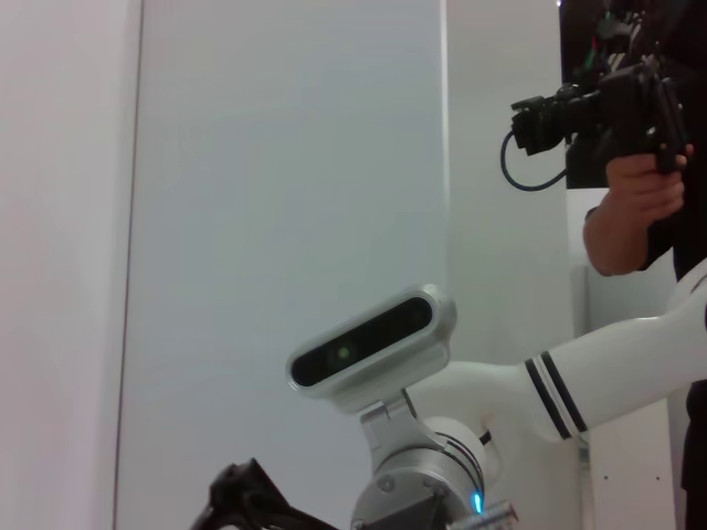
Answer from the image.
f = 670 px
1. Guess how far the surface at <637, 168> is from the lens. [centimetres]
The surface at <637, 168> sits about 69 centimetres away.
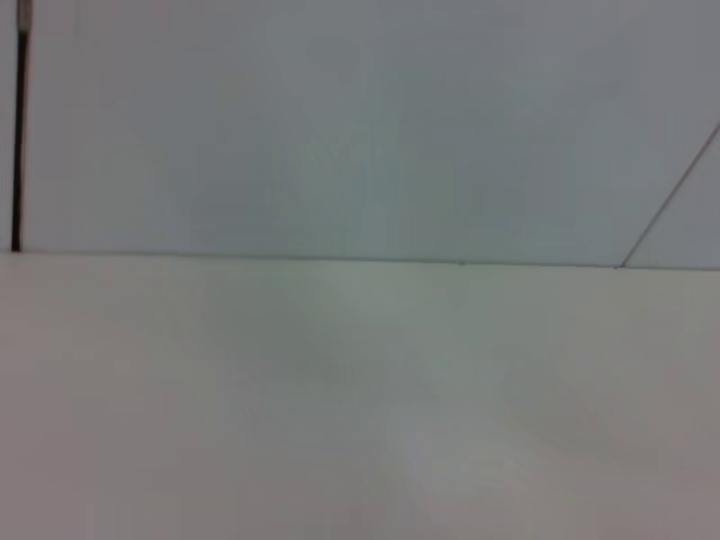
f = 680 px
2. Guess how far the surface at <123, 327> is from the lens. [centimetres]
The surface at <123, 327> sits about 31 centimetres away.
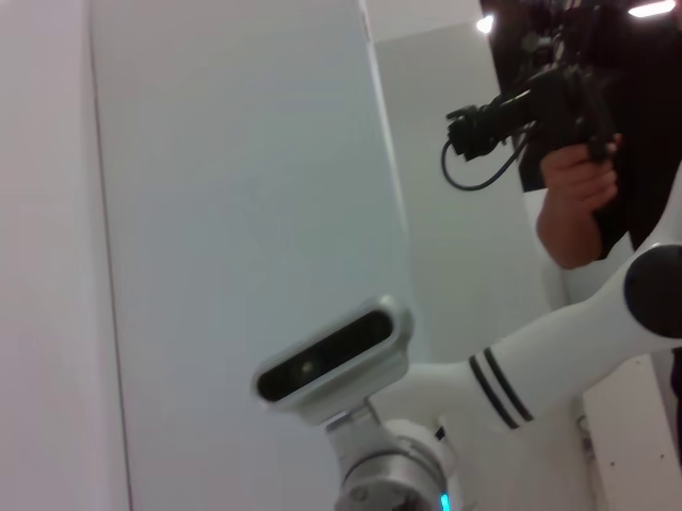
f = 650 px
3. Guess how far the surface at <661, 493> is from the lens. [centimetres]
The surface at <661, 493> sits about 163 centimetres away.
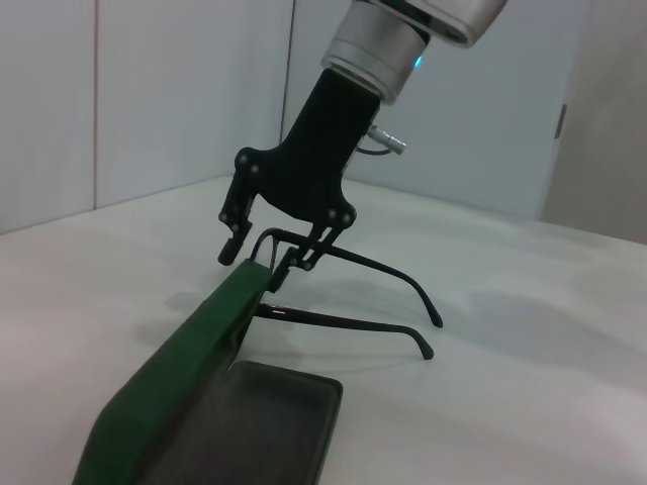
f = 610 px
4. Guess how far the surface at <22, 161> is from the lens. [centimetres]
The surface at <22, 161> sits about 52 centimetres away.
